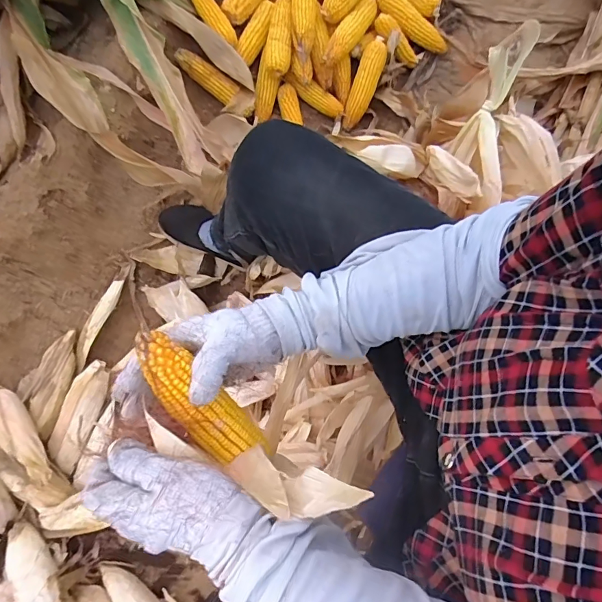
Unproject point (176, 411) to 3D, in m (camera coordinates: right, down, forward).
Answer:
(-0.112, 0.100, 0.393)

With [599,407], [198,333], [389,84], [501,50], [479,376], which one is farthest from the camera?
[389,84]

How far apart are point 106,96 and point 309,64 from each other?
435 millimetres

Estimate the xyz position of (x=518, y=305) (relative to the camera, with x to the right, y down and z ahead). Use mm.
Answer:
(156, 4, 296)

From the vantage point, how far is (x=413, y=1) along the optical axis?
100.4cm

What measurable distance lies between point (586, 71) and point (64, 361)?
123.3 cm

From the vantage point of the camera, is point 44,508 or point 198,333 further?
point 44,508

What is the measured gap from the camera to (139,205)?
940 mm

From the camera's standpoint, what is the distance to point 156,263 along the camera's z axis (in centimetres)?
91.2

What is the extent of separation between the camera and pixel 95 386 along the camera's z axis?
0.845 metres

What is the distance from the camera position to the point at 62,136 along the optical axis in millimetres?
888

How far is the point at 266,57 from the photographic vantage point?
95.0 cm

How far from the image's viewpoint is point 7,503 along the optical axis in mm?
779

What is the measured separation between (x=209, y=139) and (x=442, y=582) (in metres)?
0.803

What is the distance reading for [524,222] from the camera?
32.2 cm

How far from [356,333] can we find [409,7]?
949mm

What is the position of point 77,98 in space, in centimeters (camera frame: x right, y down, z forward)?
(-43.6, -39.6, 87.6)

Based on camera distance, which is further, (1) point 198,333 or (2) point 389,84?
(2) point 389,84

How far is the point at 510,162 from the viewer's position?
73.0cm

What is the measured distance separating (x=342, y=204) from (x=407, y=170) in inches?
11.84

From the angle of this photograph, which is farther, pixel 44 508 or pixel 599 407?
pixel 44 508

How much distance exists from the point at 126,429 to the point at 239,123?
2.602 feet

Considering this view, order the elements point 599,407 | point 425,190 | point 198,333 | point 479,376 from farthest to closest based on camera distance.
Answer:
point 425,190 > point 198,333 > point 479,376 > point 599,407
